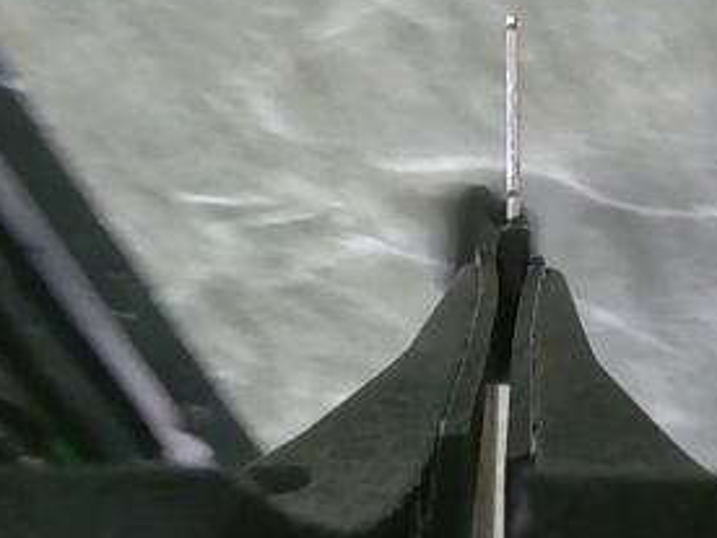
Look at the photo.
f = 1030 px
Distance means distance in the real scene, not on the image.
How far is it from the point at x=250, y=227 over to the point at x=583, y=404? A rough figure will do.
Around 0.18 meters
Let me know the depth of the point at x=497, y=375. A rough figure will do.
Around 0.11 meters
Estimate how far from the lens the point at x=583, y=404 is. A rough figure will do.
Around 0.09 meters
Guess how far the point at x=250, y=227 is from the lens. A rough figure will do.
Around 0.26 meters
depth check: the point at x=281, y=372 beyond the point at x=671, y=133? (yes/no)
Yes
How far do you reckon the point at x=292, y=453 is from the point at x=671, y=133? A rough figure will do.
Around 0.15 meters
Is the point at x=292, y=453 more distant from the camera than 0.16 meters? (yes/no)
No
